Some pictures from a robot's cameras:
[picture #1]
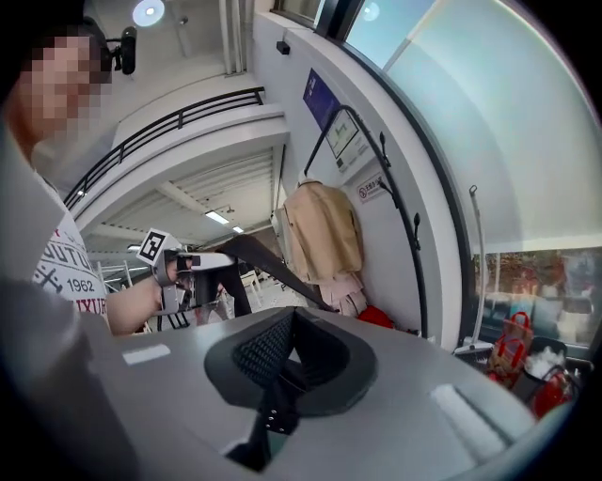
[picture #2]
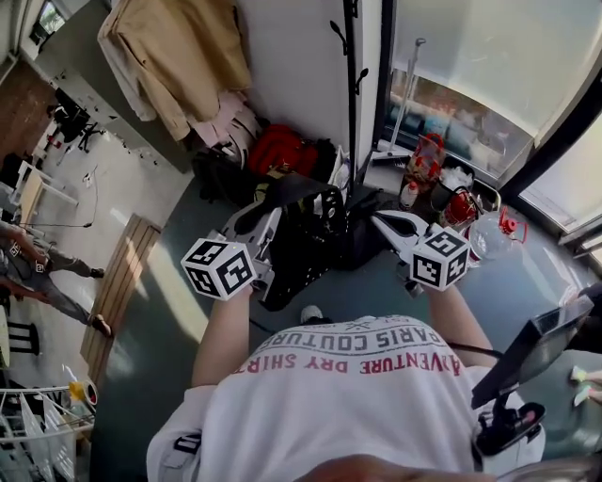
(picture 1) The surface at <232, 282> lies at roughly ten inches from the camera.
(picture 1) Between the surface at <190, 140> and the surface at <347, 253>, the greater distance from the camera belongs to the surface at <190, 140>.
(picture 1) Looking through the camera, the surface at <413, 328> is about twenty-eight inches away.
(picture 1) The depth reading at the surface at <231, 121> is fifty-four inches.
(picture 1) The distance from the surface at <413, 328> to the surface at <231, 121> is one hundred seven inches.
